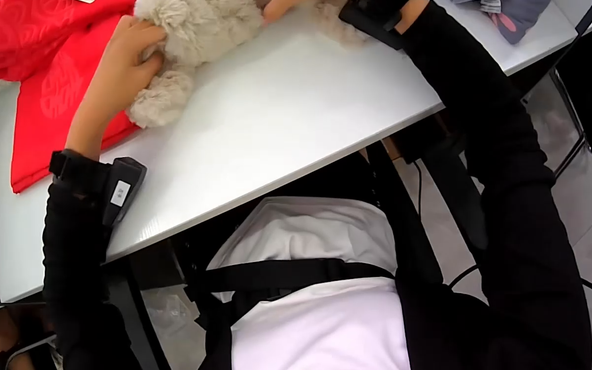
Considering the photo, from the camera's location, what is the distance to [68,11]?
0.285 metres

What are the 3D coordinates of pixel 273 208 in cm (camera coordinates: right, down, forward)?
(-2.7, 2.9, 36.7)

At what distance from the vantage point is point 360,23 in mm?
256

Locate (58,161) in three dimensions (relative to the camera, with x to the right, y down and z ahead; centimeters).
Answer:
(-21.4, -2.0, 21.3)

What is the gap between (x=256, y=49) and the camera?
0.983 feet

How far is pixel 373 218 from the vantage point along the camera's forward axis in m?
0.397

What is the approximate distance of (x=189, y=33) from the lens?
0.243m

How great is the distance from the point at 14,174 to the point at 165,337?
0.822 m

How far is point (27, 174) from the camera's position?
0.978 ft

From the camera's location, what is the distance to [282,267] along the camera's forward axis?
1.063 ft

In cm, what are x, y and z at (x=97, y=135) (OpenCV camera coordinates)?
(-18.3, -4.5, 23.4)

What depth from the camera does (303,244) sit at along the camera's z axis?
32.9cm

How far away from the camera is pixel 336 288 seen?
0.986ft

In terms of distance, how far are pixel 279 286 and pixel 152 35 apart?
28.6 centimetres
